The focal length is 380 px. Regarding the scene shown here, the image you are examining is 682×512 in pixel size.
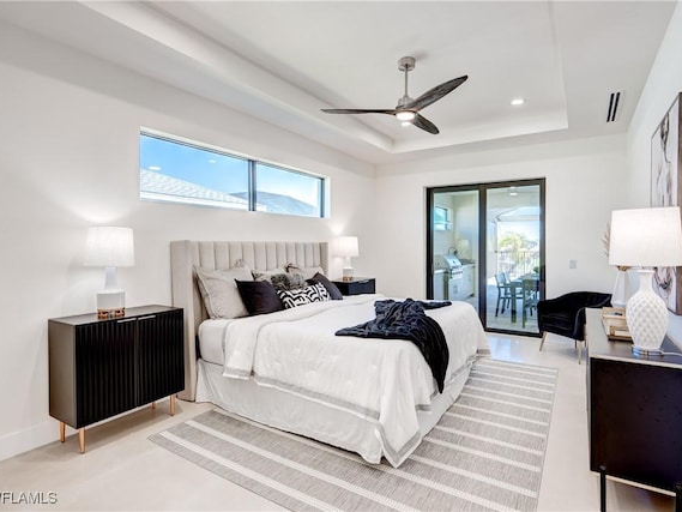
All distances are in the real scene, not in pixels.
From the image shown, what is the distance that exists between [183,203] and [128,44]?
4.57 ft

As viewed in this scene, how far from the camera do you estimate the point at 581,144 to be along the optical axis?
16.3 ft

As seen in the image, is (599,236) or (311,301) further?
(599,236)

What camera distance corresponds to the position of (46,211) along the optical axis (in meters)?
2.78

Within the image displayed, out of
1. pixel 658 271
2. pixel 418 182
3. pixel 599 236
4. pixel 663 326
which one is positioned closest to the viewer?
pixel 663 326

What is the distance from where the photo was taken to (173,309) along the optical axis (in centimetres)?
312

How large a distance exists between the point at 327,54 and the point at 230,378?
288 centimetres

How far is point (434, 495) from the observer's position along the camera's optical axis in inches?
80.0

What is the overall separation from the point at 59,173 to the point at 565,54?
384cm

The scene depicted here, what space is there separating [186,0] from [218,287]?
218 cm

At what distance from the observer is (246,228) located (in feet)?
14.0

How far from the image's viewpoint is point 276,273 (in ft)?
13.5

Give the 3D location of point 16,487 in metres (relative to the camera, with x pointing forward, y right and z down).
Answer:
(2.25, -1.85, 1.32)

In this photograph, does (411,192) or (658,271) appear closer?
(658,271)

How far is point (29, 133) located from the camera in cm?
270

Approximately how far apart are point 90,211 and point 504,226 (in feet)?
16.9

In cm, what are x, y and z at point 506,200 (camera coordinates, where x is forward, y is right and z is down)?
(564, 250, -83)

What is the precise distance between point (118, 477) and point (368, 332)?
172cm

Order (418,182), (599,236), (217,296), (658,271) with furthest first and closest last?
(418,182) → (599,236) → (217,296) → (658,271)

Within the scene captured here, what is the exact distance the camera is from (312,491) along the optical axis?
211 cm

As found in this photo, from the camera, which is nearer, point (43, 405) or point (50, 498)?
point (50, 498)

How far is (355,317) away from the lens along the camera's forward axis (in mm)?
3298

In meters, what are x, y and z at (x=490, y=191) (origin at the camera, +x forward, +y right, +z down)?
(5.74, 2.31, -0.99)
